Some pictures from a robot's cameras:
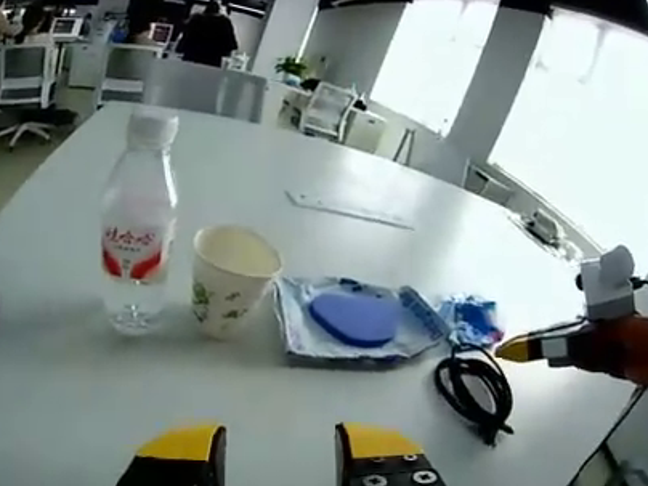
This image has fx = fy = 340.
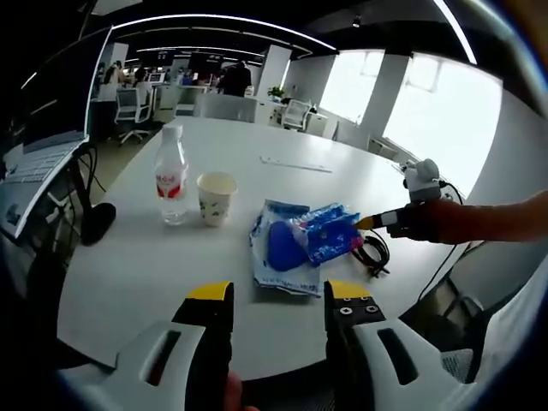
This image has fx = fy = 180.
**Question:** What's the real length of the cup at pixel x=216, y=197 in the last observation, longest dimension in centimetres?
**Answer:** 9.5 cm

